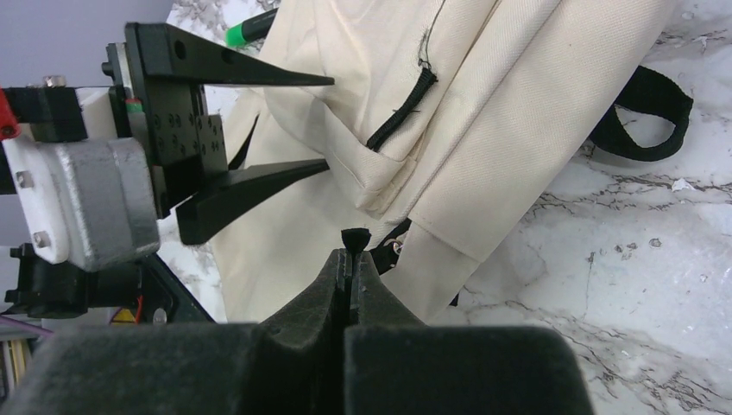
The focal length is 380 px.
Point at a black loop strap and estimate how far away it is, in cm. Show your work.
Pixel: (652, 95)
Edge pixels: (624, 157), (675, 84)
Size in the image = sqrt((675 - 624)^2 + (157 - 84)^2) = 89 px
Real size ≈ 5.3 cm
Distance from the camera = focal length * real size / size in the image = 380 * 5.3 / 89 = 22.6 cm
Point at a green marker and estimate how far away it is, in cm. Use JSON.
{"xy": [250, 30], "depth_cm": 45.8}
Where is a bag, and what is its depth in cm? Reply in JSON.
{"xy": [466, 103], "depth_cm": 18.4}
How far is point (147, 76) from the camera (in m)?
0.16
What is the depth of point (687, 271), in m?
0.21
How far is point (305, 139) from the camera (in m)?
0.29
